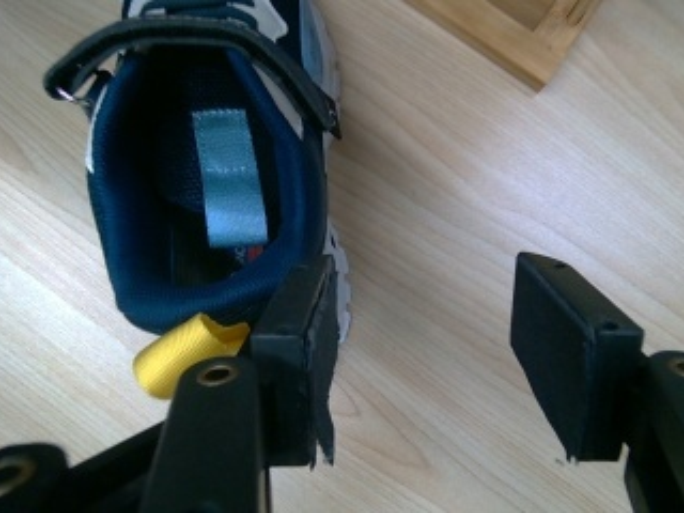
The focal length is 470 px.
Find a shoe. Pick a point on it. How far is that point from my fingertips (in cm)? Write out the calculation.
Where the fingertips would meet: at (425, 283), depth: about 11.2 cm
Shoe: at (210, 110), depth: about 17.5 cm
Ahead = object depth - fingertip depth = 17.5 - 11.2 = 6.3 cm
Right of the fingertips: about -7.6 cm
Down from the fingertips: about -6.2 cm
Straight-line distance = sqrt(ahead^2 + right^2 + down^2) = sqrt(6.3^2 + (-7.6)^2 + (-6.2)^2) = 11.7 cm
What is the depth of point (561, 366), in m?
0.081
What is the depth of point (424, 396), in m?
0.220
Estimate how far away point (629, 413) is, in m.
0.073
